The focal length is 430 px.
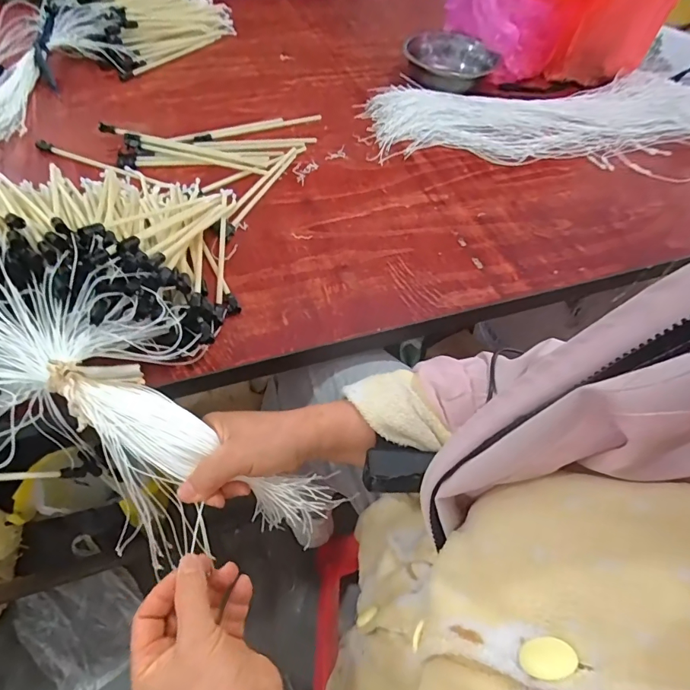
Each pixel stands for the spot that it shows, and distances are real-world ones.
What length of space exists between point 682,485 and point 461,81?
742 millimetres

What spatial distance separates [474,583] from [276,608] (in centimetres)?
75.1

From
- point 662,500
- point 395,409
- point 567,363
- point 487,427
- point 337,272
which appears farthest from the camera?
point 337,272

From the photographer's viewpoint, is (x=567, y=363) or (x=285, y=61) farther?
(x=285, y=61)

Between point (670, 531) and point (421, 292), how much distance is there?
0.347 m

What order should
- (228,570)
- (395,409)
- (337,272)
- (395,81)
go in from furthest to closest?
(395,81) → (337,272) → (395,409) → (228,570)

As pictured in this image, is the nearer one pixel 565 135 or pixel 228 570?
pixel 228 570

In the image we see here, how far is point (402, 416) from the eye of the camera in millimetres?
351

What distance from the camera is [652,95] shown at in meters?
0.831

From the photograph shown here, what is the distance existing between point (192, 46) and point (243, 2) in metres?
0.212

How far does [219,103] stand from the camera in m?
0.701

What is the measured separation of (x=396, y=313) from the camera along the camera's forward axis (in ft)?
1.554

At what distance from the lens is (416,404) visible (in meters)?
0.363

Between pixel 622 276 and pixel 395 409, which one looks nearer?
pixel 395 409

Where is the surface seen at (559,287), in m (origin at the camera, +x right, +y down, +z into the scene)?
(0.243, -0.062, 0.519)

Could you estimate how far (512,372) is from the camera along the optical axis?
0.378 meters

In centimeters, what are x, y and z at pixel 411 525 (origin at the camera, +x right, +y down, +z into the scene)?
(5.6, 15.7, 36.2)

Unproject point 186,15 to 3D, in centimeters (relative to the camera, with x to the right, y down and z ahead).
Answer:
(-29.5, -59.9, 81.6)

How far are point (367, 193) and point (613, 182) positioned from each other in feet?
1.233

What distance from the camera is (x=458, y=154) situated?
2.191 ft

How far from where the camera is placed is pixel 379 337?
456mm

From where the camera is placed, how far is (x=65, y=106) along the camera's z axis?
0.644m

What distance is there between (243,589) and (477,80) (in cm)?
83.3
